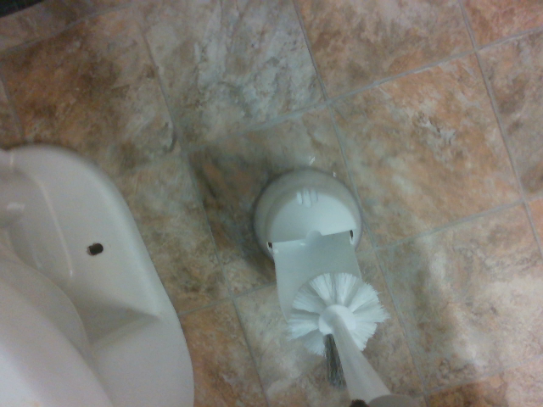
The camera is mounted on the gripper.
Of point column 503, row 149 and the small white brush holder seen at column 307, row 213, nearest the camera position is the small white brush holder seen at column 307, row 213.
Between the small white brush holder seen at column 307, row 213 and point column 61, row 91, the distance is 14.9 in.
From the lens, point column 260, row 369 is about 26.3 in away.
